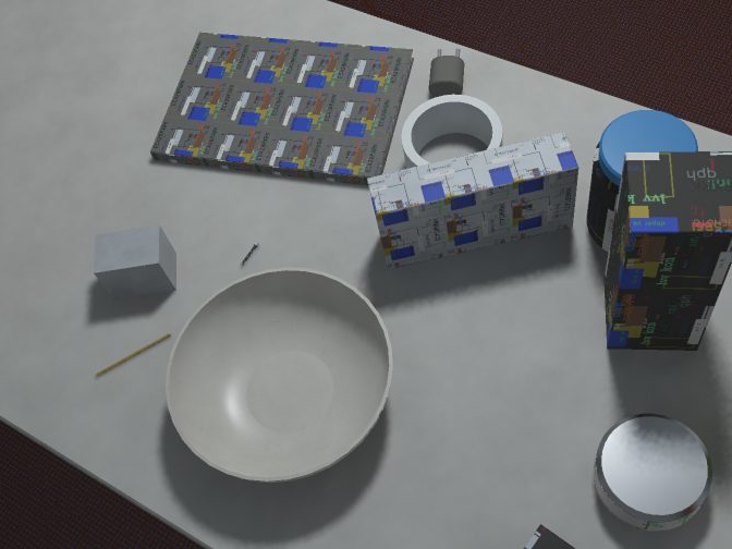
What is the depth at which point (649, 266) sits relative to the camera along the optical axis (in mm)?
680

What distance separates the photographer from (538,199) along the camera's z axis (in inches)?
32.22

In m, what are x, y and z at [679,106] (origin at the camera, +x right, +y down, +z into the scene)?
(0.609, -0.327, 1.844)

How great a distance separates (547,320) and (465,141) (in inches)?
8.33

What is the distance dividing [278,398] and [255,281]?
0.104 meters

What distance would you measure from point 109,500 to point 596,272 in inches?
42.03

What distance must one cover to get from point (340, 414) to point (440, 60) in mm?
382

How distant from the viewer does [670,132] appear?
0.765 metres

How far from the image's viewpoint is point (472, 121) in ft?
3.002

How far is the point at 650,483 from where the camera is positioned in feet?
2.330

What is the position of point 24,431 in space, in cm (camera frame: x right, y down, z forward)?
(-30.7, 14.1, 84.2)

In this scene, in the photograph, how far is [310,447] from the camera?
78.9cm

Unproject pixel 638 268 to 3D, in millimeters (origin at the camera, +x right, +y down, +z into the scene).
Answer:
(197, -4, 684)

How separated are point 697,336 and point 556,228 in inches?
6.42

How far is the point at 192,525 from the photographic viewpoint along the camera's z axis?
77.7 centimetres

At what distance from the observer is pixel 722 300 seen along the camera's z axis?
813mm

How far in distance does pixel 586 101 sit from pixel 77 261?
0.527 meters

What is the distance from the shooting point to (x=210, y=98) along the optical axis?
3.240ft
